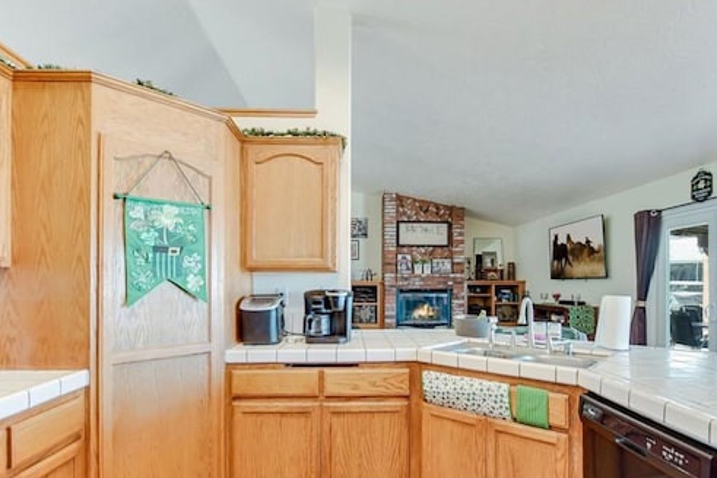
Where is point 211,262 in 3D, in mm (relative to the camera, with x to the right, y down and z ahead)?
(-715, 120, 2017)

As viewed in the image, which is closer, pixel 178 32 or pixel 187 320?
pixel 187 320

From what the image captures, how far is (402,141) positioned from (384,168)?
136 cm

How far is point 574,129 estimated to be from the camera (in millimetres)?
3496

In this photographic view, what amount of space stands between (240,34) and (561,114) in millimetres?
2612

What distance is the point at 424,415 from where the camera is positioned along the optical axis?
2.03m

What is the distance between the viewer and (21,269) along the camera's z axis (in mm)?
1690

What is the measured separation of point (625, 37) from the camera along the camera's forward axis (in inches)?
90.2

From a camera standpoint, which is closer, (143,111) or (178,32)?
(143,111)

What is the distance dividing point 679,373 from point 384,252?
20.3 ft

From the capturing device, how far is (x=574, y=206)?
5.92 meters

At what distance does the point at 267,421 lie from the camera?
2058 millimetres

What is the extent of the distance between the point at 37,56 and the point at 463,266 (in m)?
6.43

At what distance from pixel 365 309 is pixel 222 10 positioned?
5.42m

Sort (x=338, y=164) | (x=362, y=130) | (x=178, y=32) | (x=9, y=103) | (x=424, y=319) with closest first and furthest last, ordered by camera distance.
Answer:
1. (x=9, y=103)
2. (x=338, y=164)
3. (x=178, y=32)
4. (x=362, y=130)
5. (x=424, y=319)

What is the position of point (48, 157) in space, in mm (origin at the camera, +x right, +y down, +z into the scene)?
(-1254, -326, 1731)

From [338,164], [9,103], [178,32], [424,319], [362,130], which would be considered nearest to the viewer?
[9,103]

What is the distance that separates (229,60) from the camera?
388 cm

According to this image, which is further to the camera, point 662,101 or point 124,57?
point 124,57

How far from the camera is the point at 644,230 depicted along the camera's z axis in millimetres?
4314

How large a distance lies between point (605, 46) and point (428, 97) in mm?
1397

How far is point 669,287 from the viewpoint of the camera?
13.6 ft

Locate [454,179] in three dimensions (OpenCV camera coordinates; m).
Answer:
(1.40, -0.84, 5.87)
